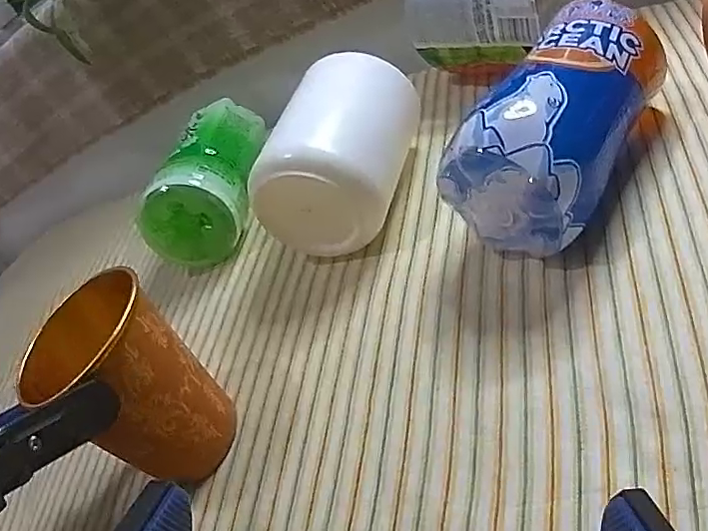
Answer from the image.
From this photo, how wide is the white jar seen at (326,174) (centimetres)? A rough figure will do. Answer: 7
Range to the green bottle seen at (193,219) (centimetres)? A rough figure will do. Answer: 36
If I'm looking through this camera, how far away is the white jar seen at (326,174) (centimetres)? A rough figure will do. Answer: 28
